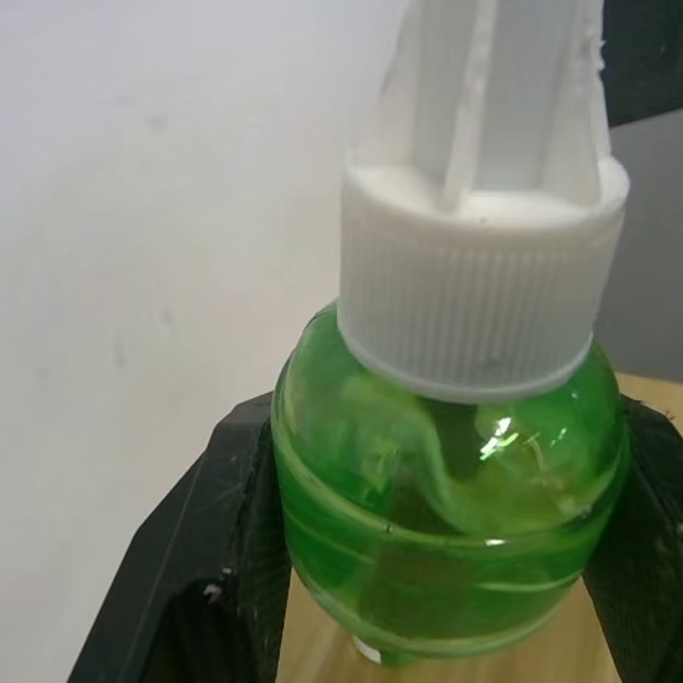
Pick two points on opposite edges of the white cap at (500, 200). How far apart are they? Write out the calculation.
Physical span ≈ 2.8 cm
Edge pixels: (343, 194), (622, 205)
Span in the image = √((622 - 343)² + (205 - 194)²) = 279 px
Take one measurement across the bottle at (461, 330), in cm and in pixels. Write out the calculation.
Physical span ≈ 3.2 cm
Edge pixels: (304, 332), (590, 330)
Span in the image = √((590 - 304)² + (332 - 330)²) = 286 px
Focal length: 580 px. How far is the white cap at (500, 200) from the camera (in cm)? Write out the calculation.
Distance = focal length × physical span / span in the image = 580 × 2.8 / 279 = 5.8 cm
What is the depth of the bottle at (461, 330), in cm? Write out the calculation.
Distance = focal length × physical span / span in the image = 580 × 3.2 / 286 = 6.5 cm
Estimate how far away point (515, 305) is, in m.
0.05
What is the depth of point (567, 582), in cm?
6.9
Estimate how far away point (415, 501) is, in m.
0.06
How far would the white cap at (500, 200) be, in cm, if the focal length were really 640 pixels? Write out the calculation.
Distance = focal length × physical span / span in the image = 640 × 2.8 / 279 = 6.4 cm
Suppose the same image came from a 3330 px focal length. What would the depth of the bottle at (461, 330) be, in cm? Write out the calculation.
Distance = focal length × physical span / span in the image = 3330 × 3.2 / 286 = 37.3 cm
